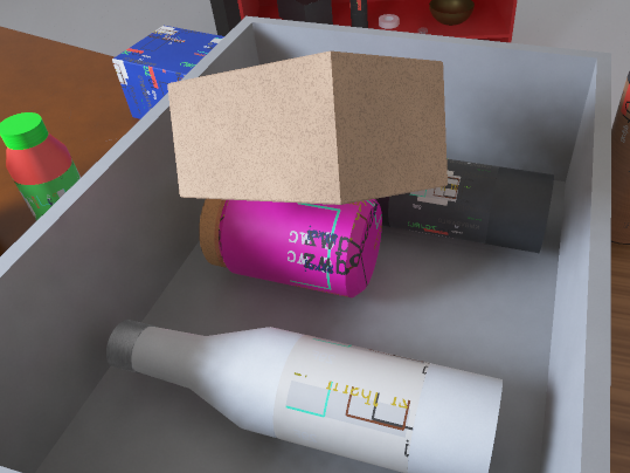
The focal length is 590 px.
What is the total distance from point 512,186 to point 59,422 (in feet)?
1.09

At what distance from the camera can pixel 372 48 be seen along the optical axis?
481 mm

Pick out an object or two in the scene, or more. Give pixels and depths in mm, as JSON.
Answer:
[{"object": "bottle", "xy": [36, 162], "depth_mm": 461}, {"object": "box", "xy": [312, 130], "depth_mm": 269}]

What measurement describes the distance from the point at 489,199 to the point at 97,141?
40.1 cm

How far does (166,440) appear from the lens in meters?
0.36

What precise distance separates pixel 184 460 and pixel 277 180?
0.18 m

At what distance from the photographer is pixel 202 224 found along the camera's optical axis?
1.363 feet

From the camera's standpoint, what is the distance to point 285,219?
0.39 meters

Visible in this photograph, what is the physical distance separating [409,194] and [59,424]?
0.893ft

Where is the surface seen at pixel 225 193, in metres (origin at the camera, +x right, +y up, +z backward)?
(-0.048, 0.023, -0.327)

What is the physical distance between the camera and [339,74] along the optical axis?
25.7cm

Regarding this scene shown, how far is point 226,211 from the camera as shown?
40.8 cm

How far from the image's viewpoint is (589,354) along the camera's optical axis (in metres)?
0.24

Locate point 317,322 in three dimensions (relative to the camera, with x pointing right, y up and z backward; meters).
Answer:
(0.002, -0.060, -0.417)

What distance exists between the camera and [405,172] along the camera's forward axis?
0.960ft
